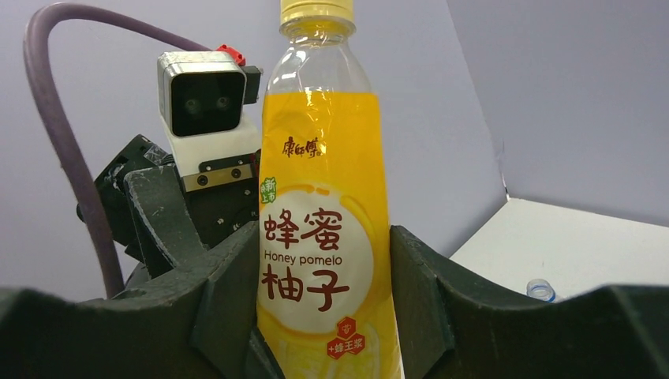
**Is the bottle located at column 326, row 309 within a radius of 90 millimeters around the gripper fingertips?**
yep

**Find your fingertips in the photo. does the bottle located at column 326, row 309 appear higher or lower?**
lower

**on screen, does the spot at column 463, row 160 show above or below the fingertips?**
above

